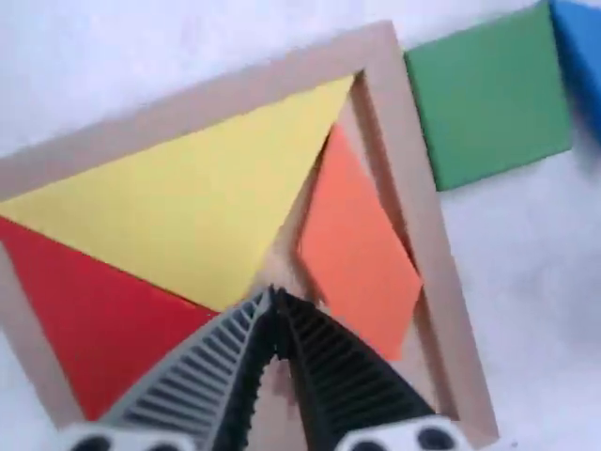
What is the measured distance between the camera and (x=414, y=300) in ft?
0.370

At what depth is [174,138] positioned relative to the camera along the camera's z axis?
0.326 feet

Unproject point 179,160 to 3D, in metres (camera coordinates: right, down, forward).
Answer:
(-0.026, -0.014, 0.100)

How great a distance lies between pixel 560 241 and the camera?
0.372 ft

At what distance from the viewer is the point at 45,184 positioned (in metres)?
0.100

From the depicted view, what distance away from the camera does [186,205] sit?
4.02 inches

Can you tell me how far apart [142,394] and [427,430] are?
0.055 metres

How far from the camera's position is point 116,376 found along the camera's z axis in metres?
0.113

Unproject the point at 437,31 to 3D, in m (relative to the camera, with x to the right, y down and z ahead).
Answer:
(0.035, -0.045, 0.101)

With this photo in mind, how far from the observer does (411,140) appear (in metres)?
0.102

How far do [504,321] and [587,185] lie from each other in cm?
4.2

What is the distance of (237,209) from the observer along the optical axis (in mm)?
103

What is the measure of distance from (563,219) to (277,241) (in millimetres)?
75

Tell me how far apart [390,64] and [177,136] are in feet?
0.170

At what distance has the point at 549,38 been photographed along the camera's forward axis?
95 millimetres

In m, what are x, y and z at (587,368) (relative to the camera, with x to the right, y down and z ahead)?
(0.086, 0.043, 0.123)

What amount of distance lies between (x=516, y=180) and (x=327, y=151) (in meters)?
0.050

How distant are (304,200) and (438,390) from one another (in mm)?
68
